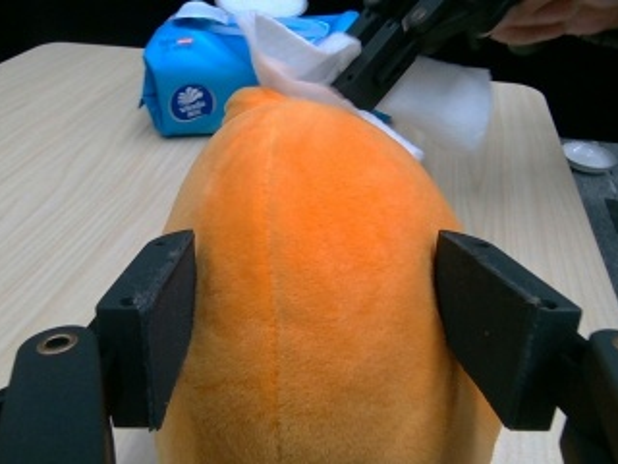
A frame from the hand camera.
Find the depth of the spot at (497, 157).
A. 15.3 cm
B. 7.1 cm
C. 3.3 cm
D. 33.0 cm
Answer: D. 33.0 cm
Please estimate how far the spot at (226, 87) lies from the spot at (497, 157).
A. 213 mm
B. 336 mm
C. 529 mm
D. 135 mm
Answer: A. 213 mm
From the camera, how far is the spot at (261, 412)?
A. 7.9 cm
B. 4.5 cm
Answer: A. 7.9 cm
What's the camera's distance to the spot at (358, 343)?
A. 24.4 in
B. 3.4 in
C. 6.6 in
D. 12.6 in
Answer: B. 3.4 in
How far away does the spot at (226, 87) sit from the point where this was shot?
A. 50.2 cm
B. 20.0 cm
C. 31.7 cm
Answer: C. 31.7 cm
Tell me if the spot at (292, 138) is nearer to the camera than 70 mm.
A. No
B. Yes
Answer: A. No
